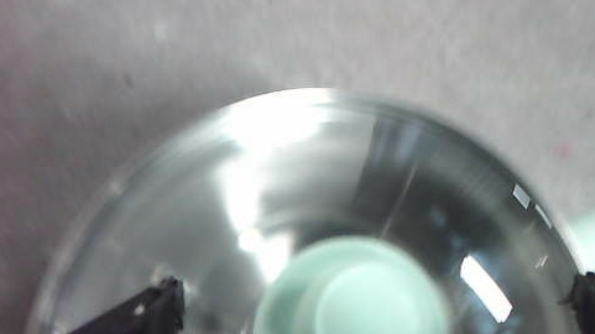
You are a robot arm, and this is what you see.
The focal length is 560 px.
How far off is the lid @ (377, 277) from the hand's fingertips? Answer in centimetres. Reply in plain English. The gap from the gripper tips to the lid is around 0.5 centimetres.
